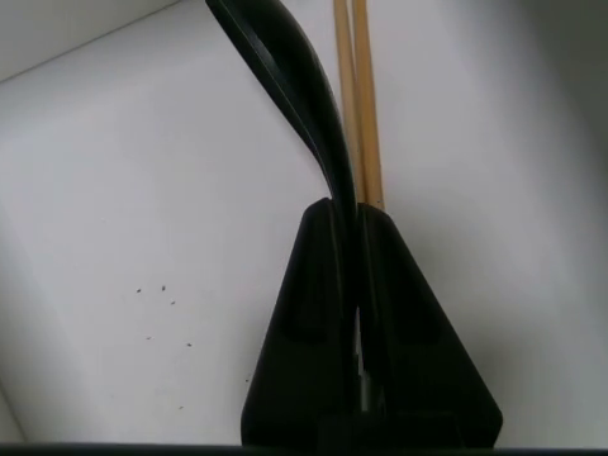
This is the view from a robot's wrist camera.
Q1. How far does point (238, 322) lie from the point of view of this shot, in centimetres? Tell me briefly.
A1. Measured from the camera, point (238, 322) is 18.0 centimetres away.

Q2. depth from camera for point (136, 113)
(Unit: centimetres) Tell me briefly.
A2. Seen from the camera, point (136, 113) lies at a depth of 18.6 centimetres.

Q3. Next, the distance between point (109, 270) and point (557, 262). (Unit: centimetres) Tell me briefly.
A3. Measured in 3D, the distance from point (109, 270) to point (557, 262) is 19.8 centimetres.

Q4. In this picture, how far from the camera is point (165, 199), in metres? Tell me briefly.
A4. Along the camera's viewing axis, point (165, 199) is 0.184 metres out.

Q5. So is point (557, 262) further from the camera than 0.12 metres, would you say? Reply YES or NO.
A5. YES

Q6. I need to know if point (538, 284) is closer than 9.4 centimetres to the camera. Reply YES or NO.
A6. NO

